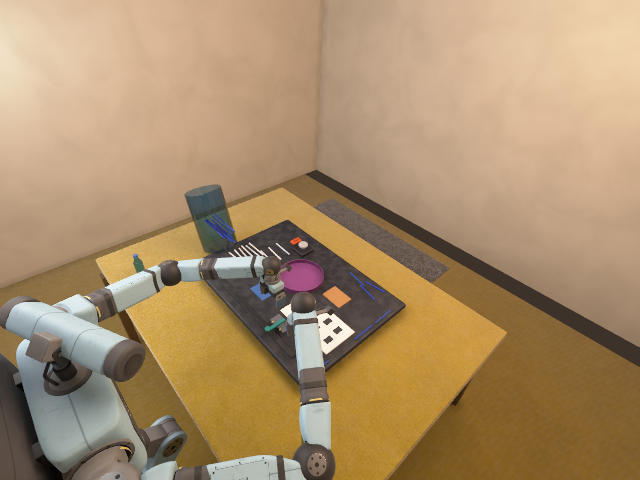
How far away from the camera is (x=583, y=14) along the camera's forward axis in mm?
2094

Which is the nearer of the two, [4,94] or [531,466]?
[531,466]

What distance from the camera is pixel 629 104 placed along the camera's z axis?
6.885 feet

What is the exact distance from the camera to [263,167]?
154.83 inches

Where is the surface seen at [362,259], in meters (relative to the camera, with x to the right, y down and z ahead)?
(0.251, 0.115, 2.081)

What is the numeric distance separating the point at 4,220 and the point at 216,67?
1.990 meters

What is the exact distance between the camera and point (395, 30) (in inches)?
118.40

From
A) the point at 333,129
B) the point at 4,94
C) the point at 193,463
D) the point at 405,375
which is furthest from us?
the point at 333,129

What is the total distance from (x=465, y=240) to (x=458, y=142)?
2.990 feet

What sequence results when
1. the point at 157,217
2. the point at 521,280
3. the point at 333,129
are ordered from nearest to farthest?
the point at 521,280 → the point at 157,217 → the point at 333,129

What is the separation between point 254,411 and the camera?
1352 mm

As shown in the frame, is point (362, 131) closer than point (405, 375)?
No

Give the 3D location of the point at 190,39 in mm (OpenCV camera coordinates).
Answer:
(-1025, -1588, 2793)

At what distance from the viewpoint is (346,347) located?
5.062ft

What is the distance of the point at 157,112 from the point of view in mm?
2890

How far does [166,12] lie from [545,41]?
2634 mm

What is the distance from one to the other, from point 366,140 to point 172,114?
1.892m

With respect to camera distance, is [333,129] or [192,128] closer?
[192,128]

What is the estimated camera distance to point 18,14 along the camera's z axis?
82.37 inches

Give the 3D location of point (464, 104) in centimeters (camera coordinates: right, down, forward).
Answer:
(115.5, -108.3, 282.0)

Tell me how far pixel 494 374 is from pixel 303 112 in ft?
10.234

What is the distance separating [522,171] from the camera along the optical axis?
8.835 ft

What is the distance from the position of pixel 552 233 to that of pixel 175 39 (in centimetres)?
326.3
